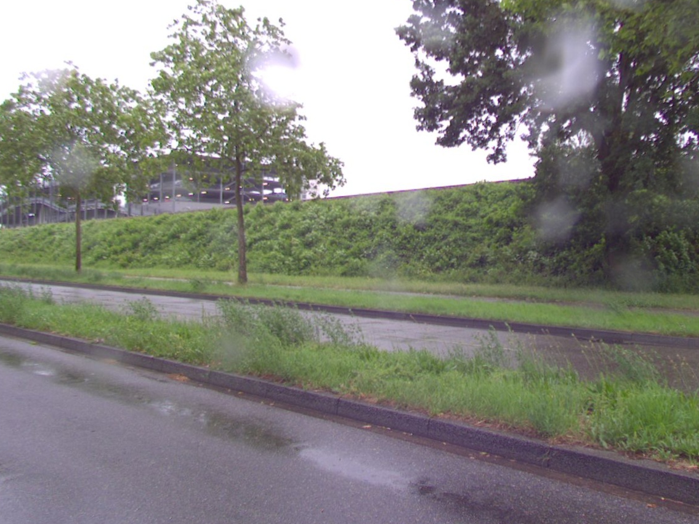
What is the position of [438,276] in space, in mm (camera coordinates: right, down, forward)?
(4617, 687, 31354)

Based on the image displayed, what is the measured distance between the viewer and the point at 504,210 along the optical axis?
1322 inches

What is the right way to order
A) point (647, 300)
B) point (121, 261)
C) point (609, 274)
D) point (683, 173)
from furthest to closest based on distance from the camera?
point (121, 261)
point (609, 274)
point (683, 173)
point (647, 300)

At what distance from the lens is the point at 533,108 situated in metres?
19.4

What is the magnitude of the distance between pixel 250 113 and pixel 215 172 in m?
4.72

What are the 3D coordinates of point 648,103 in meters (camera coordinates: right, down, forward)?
(10.51, -5.40, 20.72)

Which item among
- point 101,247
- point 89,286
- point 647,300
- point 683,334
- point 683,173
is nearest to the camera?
point 683,334

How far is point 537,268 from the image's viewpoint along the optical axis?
27.5m

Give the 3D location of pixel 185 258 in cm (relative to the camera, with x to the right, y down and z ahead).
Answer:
(-1251, -29, 4809)

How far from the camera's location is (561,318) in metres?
14.2

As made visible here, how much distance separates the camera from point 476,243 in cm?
3193

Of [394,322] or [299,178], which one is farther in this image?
[299,178]

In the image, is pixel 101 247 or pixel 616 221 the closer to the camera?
pixel 616 221

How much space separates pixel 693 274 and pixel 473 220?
13.5 metres

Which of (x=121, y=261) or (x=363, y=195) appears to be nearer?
(x=363, y=195)

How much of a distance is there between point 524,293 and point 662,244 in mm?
7863

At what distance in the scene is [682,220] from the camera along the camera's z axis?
21.6 meters

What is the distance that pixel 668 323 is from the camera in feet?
43.0

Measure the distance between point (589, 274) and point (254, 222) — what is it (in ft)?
102

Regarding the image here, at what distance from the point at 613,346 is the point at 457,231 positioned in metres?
23.5

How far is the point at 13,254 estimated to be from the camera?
77.0m

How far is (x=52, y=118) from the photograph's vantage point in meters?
30.5

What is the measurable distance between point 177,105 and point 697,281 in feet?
68.2
